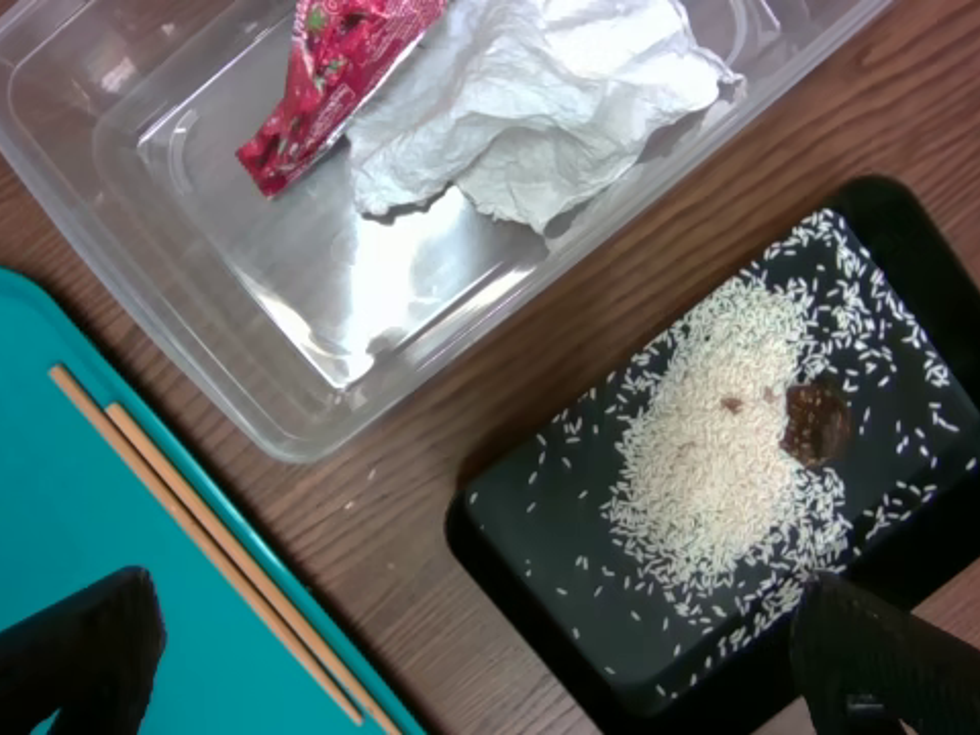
What is the forward (approach-axis) distance from the jaw tips to the red wrapper at x=354, y=33?
The gripper's remaining advance to be level with the red wrapper at x=354, y=33 is 9.7 inches.
Determine whether the red wrapper at x=354, y=33 is positioned to the right of the gripper in the frame. Write 1 for yes and 0 for no.
0
In the tool frame, where vertically is the red wrapper at x=354, y=33 compared with the gripper's line of pointing?
The up/down offset of the red wrapper at x=354, y=33 from the tool axis, in the tool frame, is 3.3 inches up.
